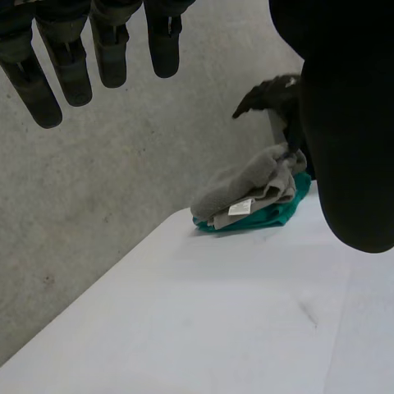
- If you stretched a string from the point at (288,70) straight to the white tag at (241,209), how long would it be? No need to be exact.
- 173 cm
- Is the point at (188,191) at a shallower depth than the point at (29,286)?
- no
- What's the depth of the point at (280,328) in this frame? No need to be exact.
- 37 cm
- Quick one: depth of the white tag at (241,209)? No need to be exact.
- 61 cm
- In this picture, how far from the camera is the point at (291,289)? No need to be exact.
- 42 cm
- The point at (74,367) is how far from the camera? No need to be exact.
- 45 cm
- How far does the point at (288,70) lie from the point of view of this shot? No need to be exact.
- 206 cm
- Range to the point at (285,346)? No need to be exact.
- 34 cm
